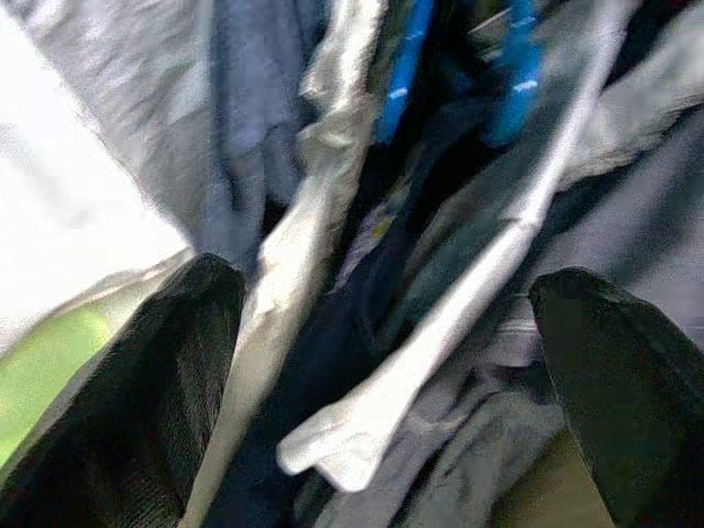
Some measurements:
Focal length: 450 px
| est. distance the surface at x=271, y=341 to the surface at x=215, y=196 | 12.7 centimeters. |
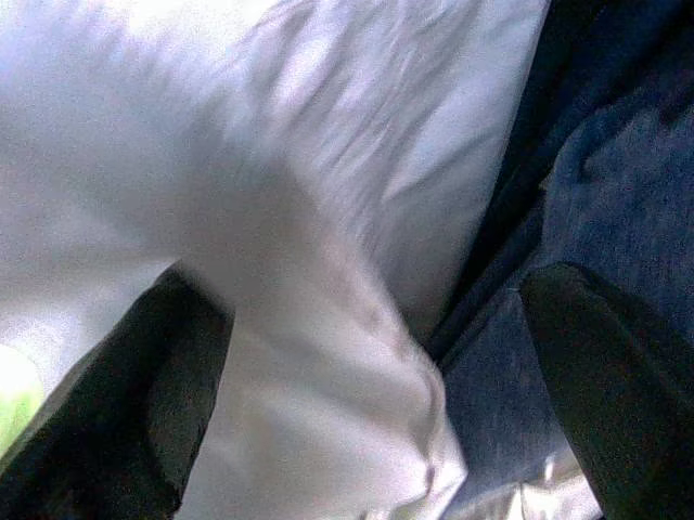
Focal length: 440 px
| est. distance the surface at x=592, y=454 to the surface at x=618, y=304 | 2.6 centimeters. |
